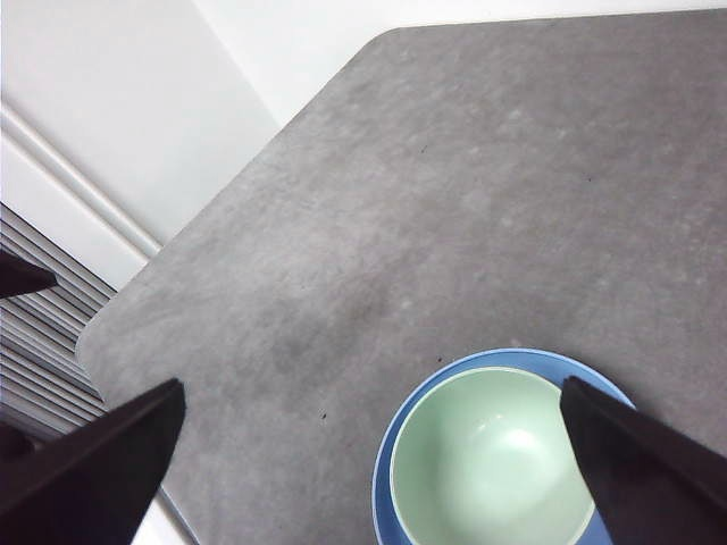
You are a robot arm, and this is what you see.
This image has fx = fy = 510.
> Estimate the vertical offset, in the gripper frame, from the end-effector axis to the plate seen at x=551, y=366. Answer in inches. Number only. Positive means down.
5.5
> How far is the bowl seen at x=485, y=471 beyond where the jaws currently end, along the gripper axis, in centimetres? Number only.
19.8
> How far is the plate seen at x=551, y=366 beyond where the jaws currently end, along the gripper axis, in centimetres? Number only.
24.0
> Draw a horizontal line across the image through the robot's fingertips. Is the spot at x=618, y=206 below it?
no
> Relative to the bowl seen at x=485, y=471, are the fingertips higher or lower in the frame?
higher
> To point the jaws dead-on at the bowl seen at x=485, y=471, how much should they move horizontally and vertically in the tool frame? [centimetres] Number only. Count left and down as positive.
(-8.4, 20.6)
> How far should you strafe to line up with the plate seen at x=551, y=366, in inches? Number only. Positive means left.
-5.4
